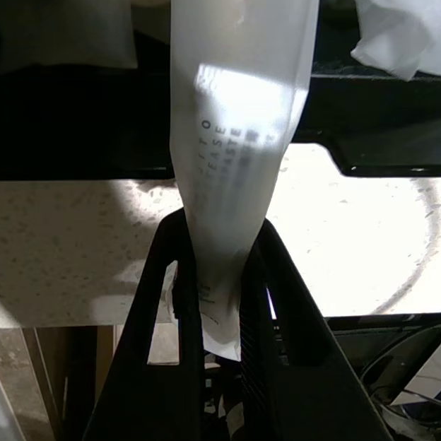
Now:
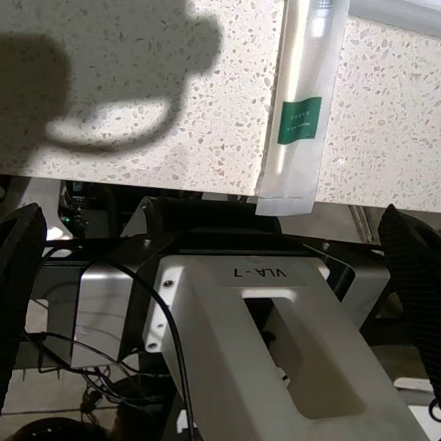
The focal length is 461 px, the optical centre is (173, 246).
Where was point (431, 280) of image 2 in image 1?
on the gripper
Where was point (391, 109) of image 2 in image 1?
out of view
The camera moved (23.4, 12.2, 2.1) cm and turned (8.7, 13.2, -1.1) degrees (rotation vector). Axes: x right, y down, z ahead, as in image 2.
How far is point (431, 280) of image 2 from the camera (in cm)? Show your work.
In image 1: it moves with the camera, so can't triangulate
Estimated depth ≈ 9.8 cm
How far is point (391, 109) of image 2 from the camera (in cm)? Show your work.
In image 1: out of view, so can't triangulate
Estimated depth ≈ 30.6 cm
